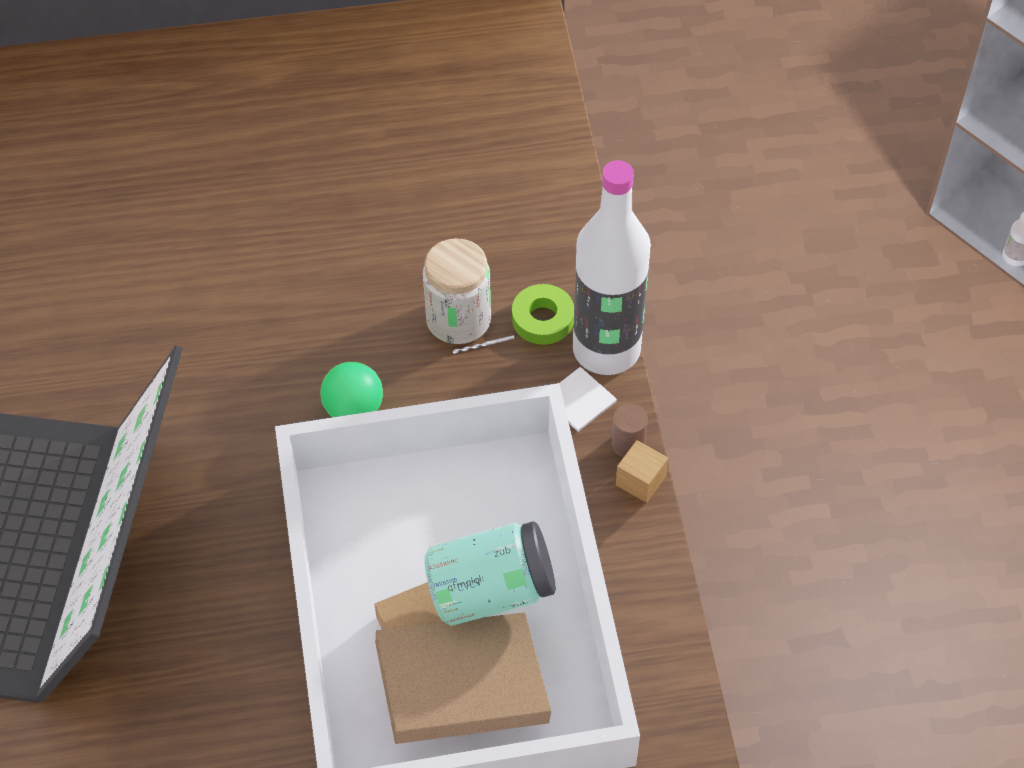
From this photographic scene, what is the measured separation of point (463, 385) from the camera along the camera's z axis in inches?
79.06

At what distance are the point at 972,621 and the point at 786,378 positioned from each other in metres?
0.515

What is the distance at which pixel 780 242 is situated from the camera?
3.224 metres

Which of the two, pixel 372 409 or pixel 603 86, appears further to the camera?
pixel 603 86

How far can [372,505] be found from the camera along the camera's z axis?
192.2cm

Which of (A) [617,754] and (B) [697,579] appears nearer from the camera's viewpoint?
(A) [617,754]

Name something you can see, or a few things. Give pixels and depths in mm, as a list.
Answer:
- tile (584,398): 1992 mm
- cube (641,471): 1901 mm

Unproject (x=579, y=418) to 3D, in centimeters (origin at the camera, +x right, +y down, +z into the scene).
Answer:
(7.3, 3.7, 197.8)

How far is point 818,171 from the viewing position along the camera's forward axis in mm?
3313

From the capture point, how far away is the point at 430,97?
88.21 inches

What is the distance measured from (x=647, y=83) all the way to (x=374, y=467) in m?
1.672

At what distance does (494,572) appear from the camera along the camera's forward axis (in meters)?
1.734

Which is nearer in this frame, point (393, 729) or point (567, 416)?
point (393, 729)

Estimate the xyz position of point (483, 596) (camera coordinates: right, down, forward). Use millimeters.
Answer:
(-27, 203, 1740)

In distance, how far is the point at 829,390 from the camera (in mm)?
3053

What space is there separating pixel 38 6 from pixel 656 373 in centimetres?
125.2

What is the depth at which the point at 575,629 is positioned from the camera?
184.2 centimetres

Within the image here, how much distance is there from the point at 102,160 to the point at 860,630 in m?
1.365
